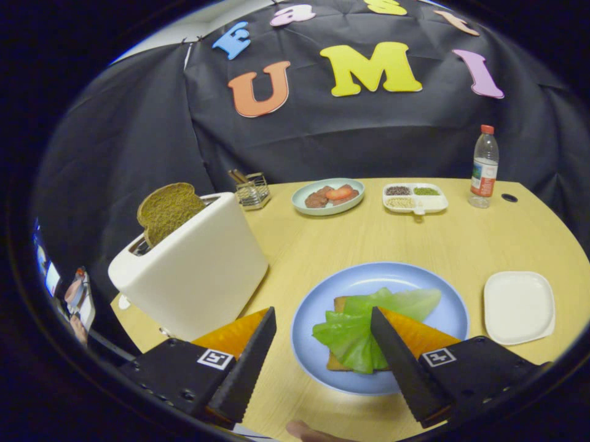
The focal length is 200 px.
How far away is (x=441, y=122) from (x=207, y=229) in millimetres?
830

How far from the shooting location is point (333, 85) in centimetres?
60.3

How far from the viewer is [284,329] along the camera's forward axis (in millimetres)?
228

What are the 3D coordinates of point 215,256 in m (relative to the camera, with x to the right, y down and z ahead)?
(-0.105, 0.052, 0.239)

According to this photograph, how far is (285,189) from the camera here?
0.765 m

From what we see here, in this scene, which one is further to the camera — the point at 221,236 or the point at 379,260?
the point at 379,260

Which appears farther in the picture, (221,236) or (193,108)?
(193,108)

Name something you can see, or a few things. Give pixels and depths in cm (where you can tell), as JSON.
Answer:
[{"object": "wooden table", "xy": [471, 239], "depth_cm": 26.3}, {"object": "toaster", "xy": [200, 270], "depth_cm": 21.5}, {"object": "brown slice", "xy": [166, 210], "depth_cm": 21.3}, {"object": "bottle", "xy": [484, 167], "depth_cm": 27.0}, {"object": "white square tray", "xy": [519, 306]}, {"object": "white divided dish", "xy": [415, 198], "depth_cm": 42.0}]

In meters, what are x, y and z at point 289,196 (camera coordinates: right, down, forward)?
(-0.022, -0.096, 0.682)

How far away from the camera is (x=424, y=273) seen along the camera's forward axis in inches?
8.27

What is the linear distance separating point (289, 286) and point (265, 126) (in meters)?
0.801

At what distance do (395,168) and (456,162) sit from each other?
0.271 meters

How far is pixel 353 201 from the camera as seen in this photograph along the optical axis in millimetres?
463

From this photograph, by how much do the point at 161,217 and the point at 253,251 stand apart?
0.520 ft

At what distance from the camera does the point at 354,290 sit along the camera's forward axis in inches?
9.73

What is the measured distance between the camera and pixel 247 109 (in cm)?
78.0

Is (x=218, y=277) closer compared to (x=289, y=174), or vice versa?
(x=218, y=277)

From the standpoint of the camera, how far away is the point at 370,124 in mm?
644
